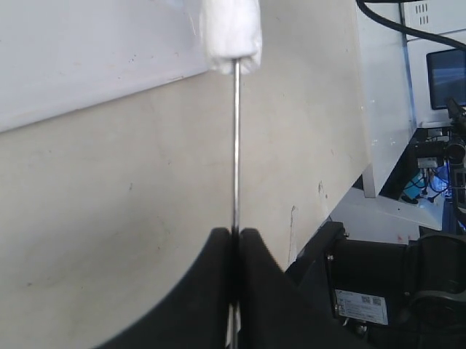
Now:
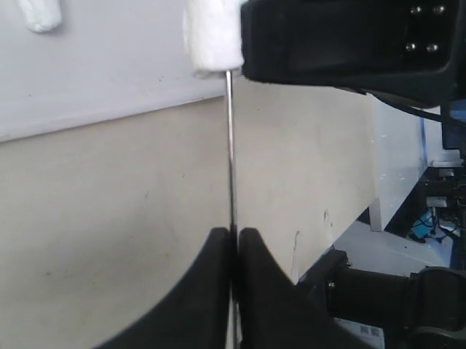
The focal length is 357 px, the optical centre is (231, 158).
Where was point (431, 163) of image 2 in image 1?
[420, 125]
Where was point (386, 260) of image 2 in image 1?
[381, 223]
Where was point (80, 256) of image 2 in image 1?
[62, 261]
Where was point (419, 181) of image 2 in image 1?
[409, 143]
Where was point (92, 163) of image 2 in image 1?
[64, 159]
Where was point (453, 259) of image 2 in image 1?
[445, 217]
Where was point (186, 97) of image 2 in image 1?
[164, 77]
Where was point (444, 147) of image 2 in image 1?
[432, 108]
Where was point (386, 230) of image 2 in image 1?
[379, 194]
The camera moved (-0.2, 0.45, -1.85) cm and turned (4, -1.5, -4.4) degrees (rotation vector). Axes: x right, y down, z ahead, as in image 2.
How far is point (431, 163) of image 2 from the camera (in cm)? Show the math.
In image 1: (420, 125)
Lens distortion: small
Without the rotation = (420, 125) rotated by (-4, 1.5, 4.4) degrees = (433, 165)
Shift in x = 433 - 431 = 2 px, too small to triangulate
Estimated depth ≈ 151.6 cm
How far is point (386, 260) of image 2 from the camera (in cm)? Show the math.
In image 1: (381, 223)
Lens distortion: small
Without the rotation = (381, 223) rotated by (-4, 1.5, 4.4) degrees = (388, 262)
Shift in x = 388 - 386 = 2 px, too small to triangulate
Estimated depth ≈ 156.7 cm
